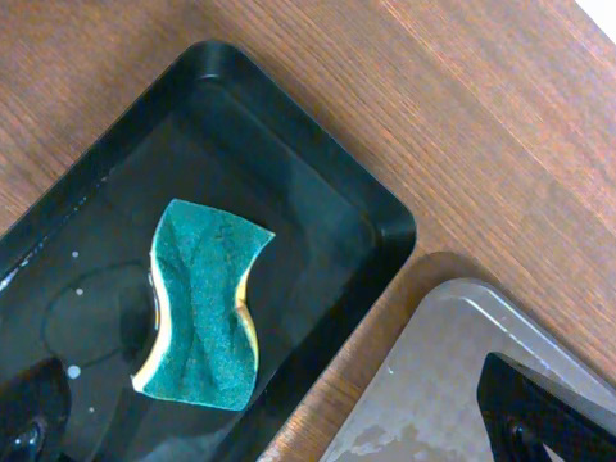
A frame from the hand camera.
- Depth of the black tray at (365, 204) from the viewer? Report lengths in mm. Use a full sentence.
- The image puts the black tray at (365, 204) at a depth of 304 mm.
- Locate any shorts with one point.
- I don't see the shorts anywhere in the frame.
